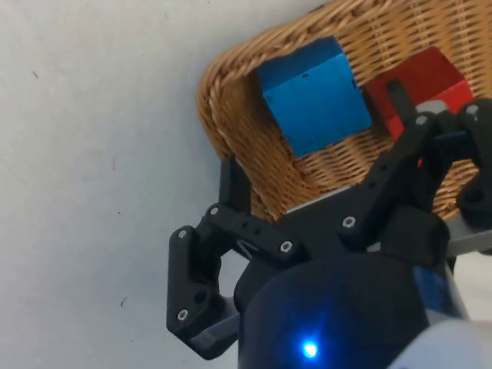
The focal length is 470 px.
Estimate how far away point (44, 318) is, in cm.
48.6
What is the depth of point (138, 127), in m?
0.347
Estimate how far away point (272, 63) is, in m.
0.279
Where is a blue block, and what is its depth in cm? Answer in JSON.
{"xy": [311, 94], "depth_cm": 26.1}
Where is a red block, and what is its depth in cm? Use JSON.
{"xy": [427, 76], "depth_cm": 28.3}
